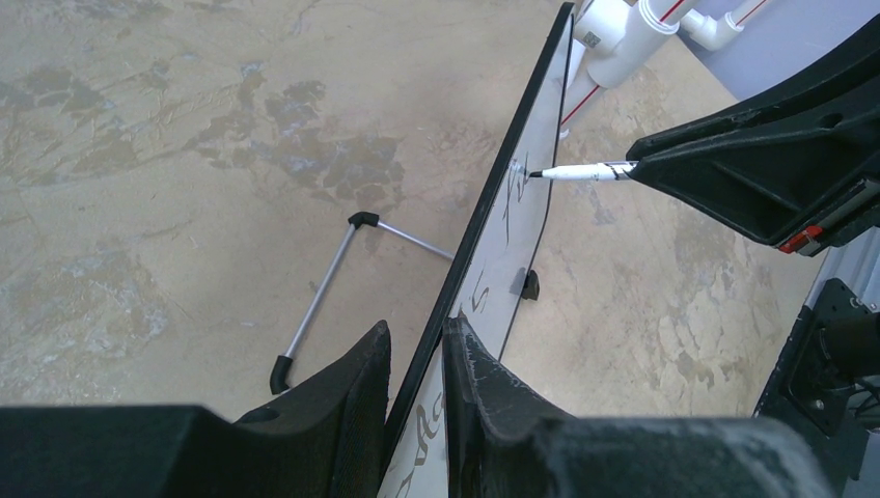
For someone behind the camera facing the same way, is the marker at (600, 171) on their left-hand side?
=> no
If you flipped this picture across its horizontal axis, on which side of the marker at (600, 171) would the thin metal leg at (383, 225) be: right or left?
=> left
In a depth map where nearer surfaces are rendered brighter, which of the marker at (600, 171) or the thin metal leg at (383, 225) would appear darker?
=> the thin metal leg
